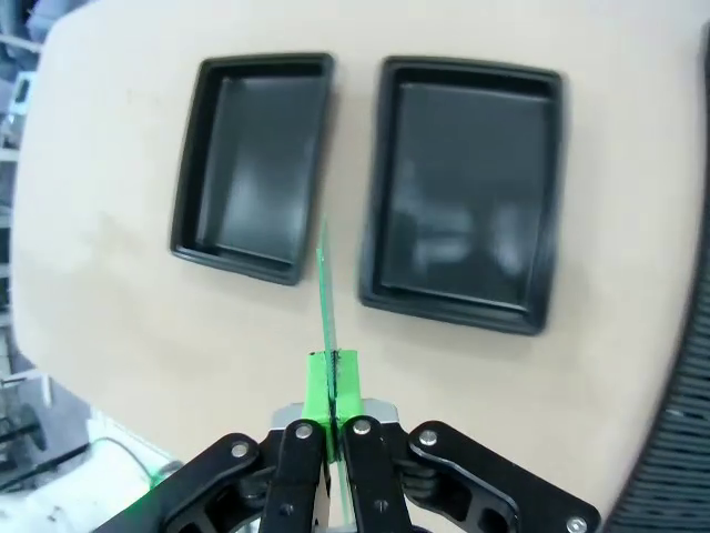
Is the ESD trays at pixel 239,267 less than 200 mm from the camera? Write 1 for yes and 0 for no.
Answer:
0
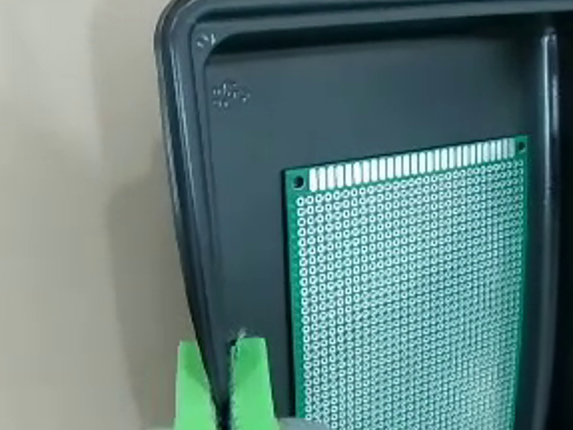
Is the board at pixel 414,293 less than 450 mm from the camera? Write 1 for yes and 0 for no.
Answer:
1
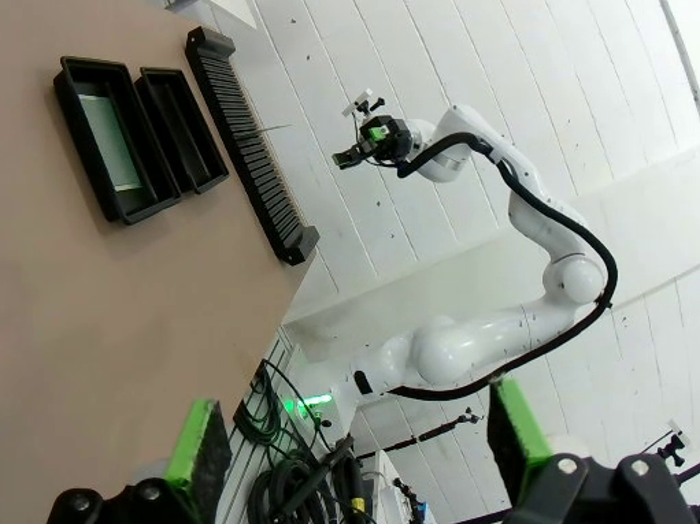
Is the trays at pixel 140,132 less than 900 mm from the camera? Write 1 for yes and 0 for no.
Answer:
1
